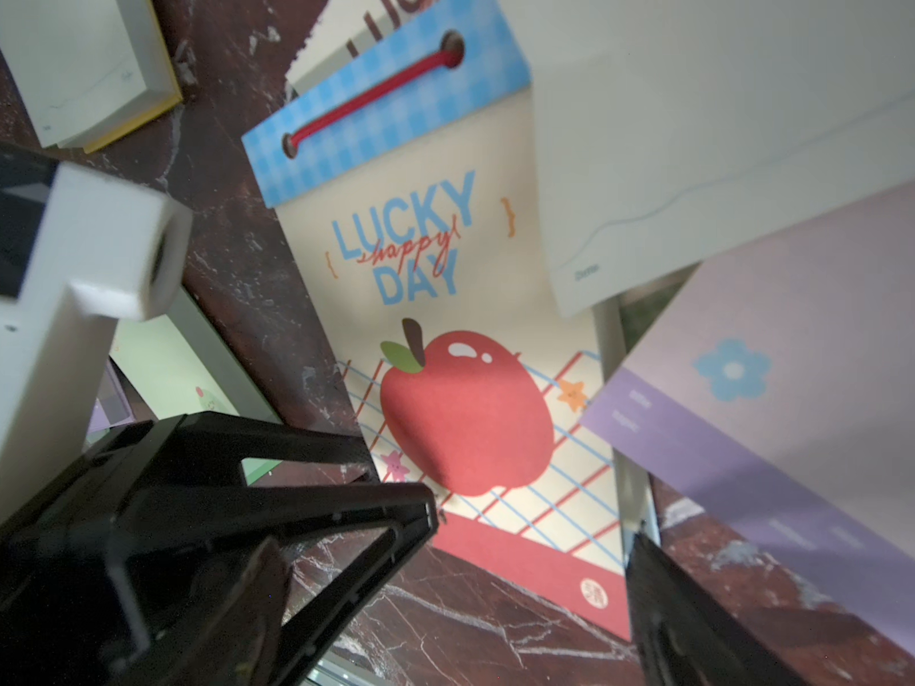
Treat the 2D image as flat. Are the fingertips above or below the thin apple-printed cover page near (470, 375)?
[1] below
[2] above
[1] below

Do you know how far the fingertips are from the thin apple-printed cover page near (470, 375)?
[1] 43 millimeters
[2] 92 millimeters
[1] 43 millimeters

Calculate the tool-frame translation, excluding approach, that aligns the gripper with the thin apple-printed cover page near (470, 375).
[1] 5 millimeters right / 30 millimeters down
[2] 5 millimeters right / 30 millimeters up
[2] 5 millimeters right / 30 millimeters up

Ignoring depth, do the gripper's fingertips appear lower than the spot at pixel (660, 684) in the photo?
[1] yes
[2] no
[2] no

